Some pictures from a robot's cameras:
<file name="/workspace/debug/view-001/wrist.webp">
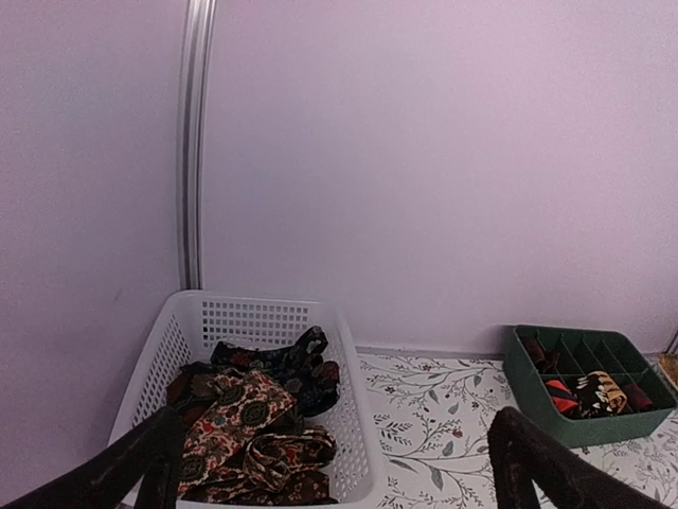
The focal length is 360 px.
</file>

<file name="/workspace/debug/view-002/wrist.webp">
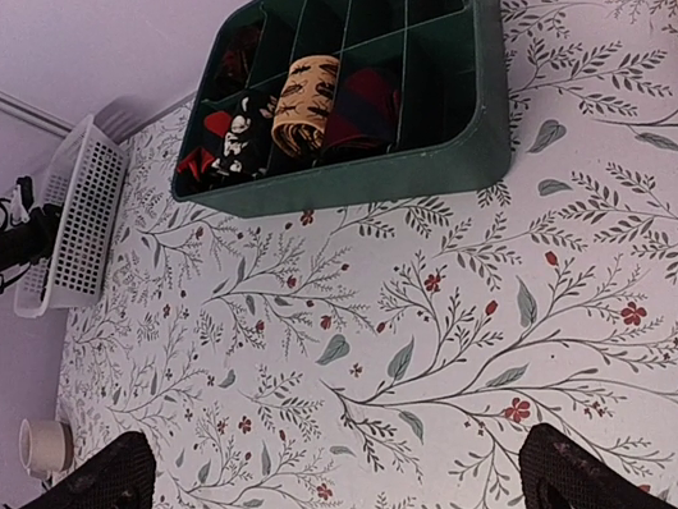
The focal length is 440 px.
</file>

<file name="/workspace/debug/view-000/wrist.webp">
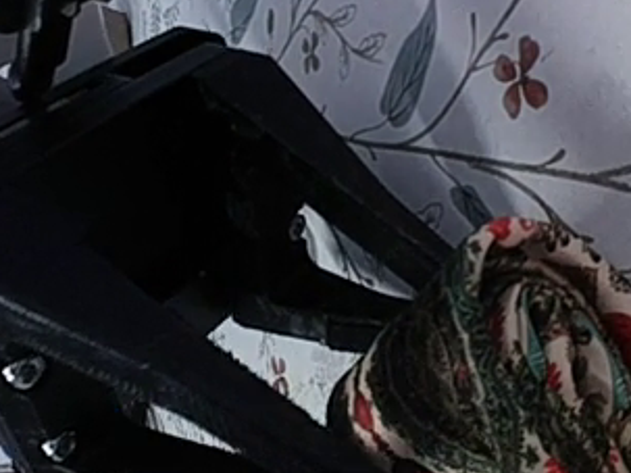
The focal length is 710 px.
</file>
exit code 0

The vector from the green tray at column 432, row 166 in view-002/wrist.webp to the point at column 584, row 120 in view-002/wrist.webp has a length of 11.9 centimeters.
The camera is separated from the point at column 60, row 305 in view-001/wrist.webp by 25.9 centimeters.
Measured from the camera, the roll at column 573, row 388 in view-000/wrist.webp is 8.8 centimeters away.
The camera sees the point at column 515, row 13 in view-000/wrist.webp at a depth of 11.8 centimeters.
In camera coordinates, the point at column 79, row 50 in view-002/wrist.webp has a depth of 54.3 centimeters.
